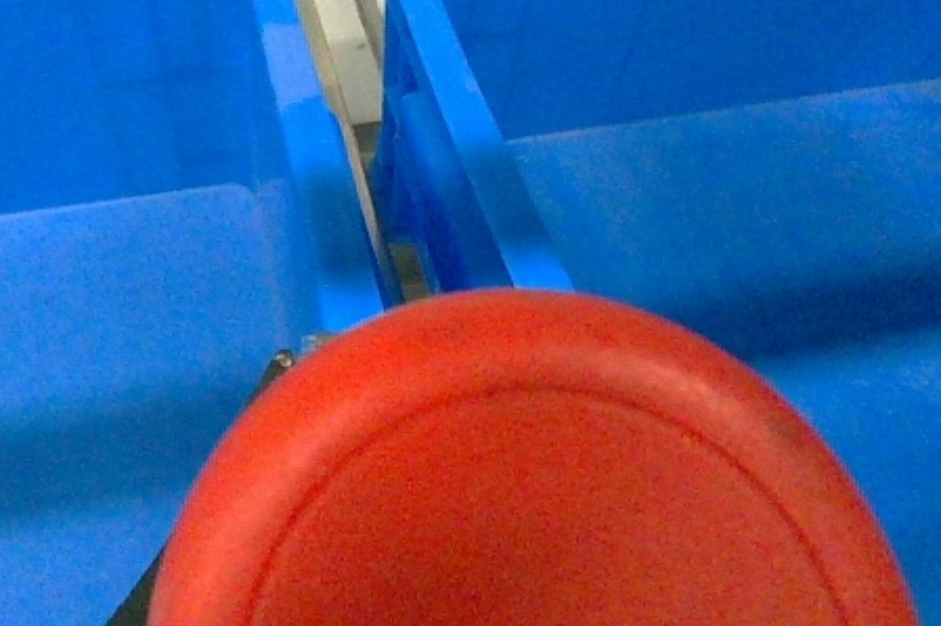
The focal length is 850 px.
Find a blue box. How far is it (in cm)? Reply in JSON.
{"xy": [9, 202], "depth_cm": 42.3}
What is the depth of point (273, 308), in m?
0.400
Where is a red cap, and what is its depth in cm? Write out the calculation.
Pixel: (504, 480)
Endpoints: (198, 482), (851, 482)
Size in pixels = 851 − 198 = 653 px
Actual size ≈ 5.5 cm
Depth = focal length × actual size ÷ size in pixels = 850 × 5.5 ÷ 653 = 7.2 cm
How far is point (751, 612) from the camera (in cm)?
6.6
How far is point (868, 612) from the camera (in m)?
0.067
